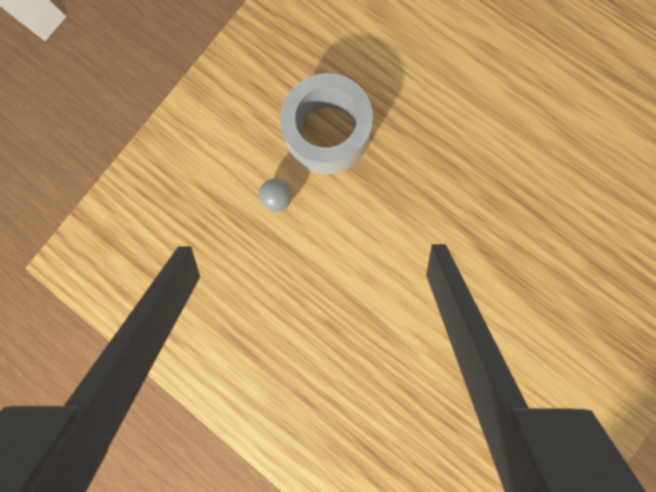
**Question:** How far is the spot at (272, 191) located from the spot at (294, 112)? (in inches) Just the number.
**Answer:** 4.0

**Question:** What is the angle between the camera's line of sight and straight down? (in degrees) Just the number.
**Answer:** 6

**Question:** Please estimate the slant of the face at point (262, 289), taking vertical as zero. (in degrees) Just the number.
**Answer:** 90

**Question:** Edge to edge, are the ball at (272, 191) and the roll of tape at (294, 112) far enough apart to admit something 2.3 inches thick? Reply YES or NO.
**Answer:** NO

